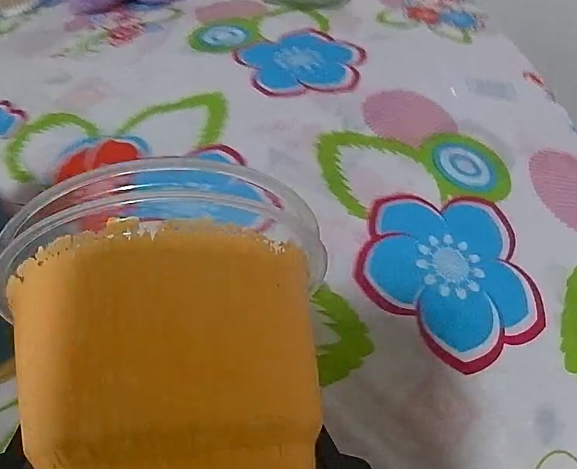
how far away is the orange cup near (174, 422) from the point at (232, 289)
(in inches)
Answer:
0.9 in
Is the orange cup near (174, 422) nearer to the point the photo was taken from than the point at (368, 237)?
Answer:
yes
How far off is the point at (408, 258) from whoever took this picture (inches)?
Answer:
7.3 in
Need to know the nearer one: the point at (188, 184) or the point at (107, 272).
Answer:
the point at (107, 272)
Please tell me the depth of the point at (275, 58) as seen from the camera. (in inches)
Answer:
11.6 in
